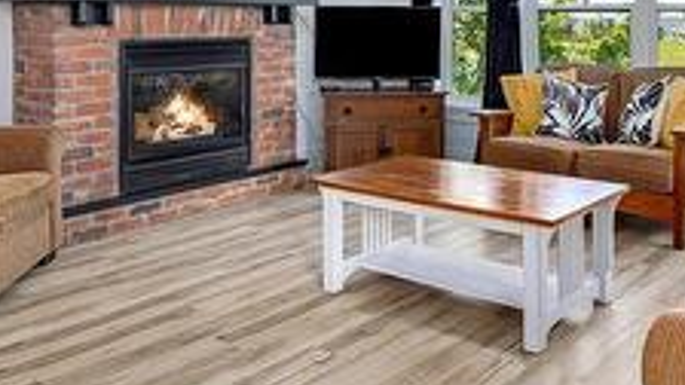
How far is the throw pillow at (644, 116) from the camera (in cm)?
459.8
